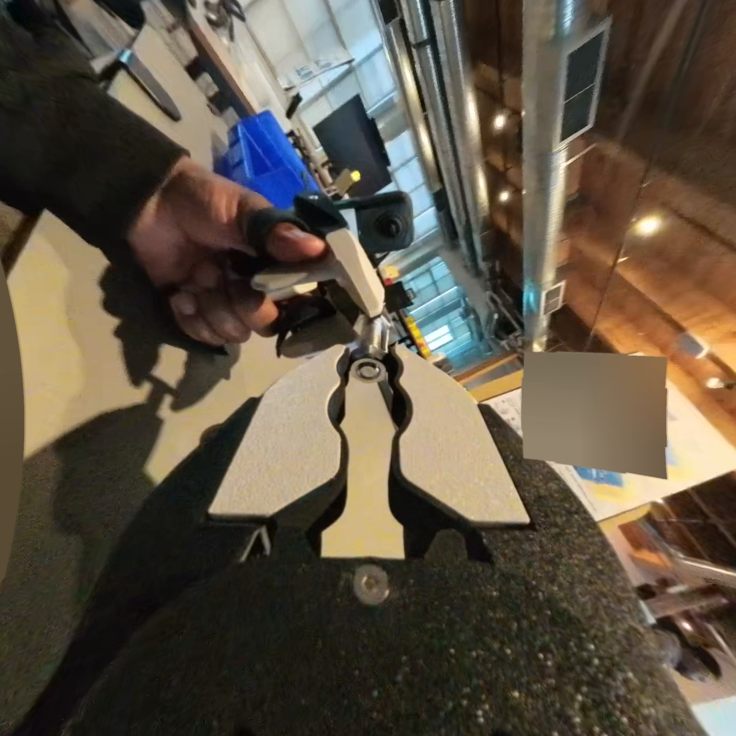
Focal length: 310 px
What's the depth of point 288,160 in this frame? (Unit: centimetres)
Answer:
56.0 cm
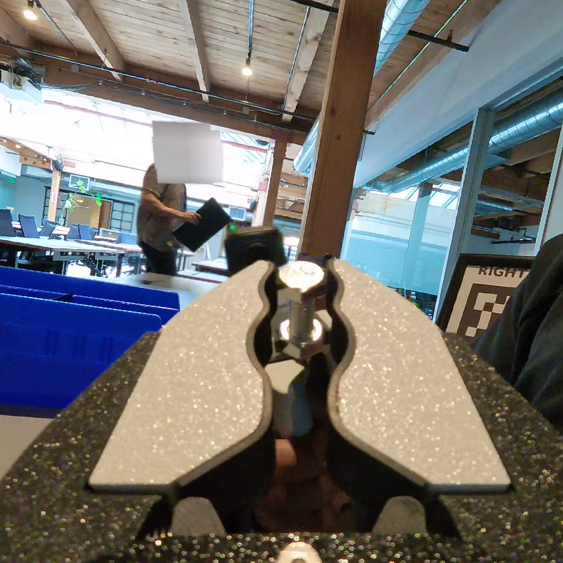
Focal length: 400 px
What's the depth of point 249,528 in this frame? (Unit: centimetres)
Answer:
23.4 cm
